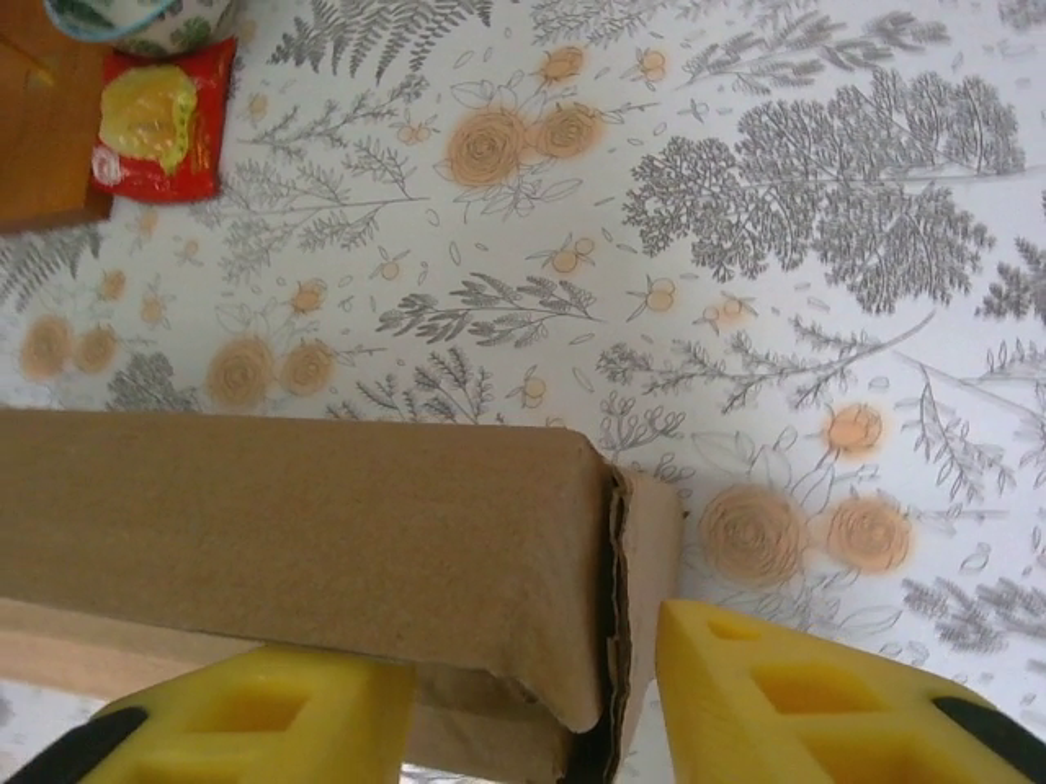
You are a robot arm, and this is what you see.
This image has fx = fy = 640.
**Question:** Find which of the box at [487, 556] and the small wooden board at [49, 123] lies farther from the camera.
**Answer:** small wooden board

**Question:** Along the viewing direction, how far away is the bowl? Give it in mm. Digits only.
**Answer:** 343

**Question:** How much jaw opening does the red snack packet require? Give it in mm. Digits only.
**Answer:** 70

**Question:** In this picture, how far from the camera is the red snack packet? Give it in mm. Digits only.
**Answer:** 366

